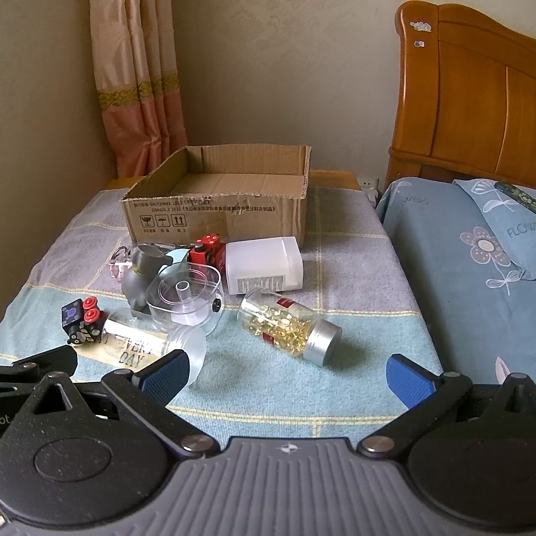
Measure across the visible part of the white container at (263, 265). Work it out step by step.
Real size: about 8.1 cm
Edges: (226, 268), (302, 262)
Apparent size = sqrt((302 - 226)^2 + (268 - 262)^2) = 76 px
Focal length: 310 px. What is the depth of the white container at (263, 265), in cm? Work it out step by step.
Depth = focal length * real size / apparent size = 310 * 8.1 / 76 = 33.0 cm
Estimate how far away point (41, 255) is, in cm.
58.8
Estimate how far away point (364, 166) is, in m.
1.07
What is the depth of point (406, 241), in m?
0.69
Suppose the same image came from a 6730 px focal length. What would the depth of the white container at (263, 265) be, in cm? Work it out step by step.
Depth = focal length * real size / apparent size = 6730 * 8.1 / 76 = 717.3 cm
